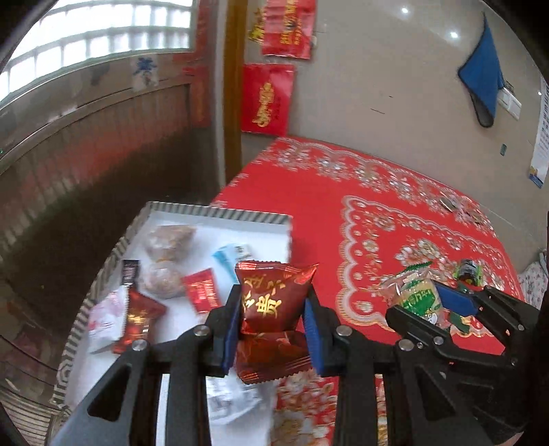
The spot at (192,127) sits 51.8 cm from the camera.
Comparing the spot at (221,298) with the spot at (320,223), the nearer to the camera is the spot at (221,298).
From where the picture was taken, the spot at (210,317) is about 8.8 cm away.
